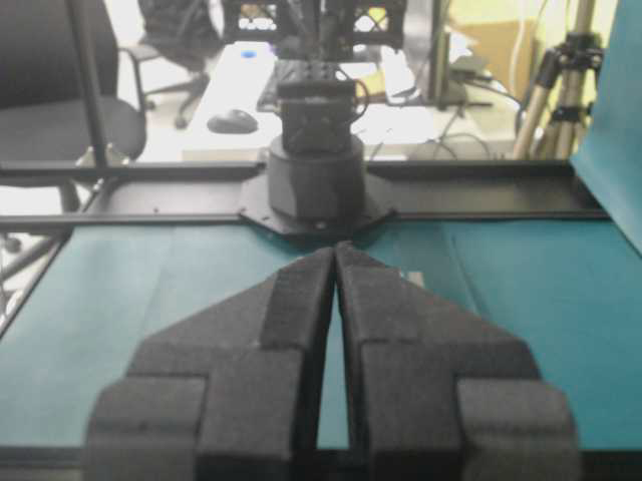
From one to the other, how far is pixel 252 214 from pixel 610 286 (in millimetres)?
403

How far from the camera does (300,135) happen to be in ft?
2.269

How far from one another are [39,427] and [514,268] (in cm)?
48.8

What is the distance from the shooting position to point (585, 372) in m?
0.556

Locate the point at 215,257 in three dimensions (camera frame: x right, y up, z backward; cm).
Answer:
(-11.4, -0.8, -73.0)

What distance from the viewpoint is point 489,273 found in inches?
27.45

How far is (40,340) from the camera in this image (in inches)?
23.87

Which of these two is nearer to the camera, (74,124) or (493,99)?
(74,124)

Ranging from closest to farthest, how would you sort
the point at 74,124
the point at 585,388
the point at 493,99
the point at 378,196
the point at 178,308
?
1. the point at 585,388
2. the point at 178,308
3. the point at 378,196
4. the point at 74,124
5. the point at 493,99

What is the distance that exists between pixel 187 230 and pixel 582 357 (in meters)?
0.459

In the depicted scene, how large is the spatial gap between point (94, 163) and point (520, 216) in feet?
1.945

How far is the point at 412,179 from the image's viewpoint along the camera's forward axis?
0.914 metres

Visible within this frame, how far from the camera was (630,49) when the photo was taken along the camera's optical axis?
26.96 inches

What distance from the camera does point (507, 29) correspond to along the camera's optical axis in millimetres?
2825

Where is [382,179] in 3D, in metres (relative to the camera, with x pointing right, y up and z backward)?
(0.087, 0.093, -0.866)

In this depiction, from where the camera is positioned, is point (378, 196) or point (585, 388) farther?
point (378, 196)

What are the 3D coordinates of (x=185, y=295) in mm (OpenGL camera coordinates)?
(-135, -46, -665)

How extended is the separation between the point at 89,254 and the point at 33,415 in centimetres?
25.5

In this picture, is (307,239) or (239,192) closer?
(307,239)

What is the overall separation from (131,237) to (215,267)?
0.130m

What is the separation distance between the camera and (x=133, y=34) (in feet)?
9.041

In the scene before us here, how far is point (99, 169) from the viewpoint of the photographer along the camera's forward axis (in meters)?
0.923

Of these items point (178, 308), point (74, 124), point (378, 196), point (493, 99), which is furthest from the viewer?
point (493, 99)
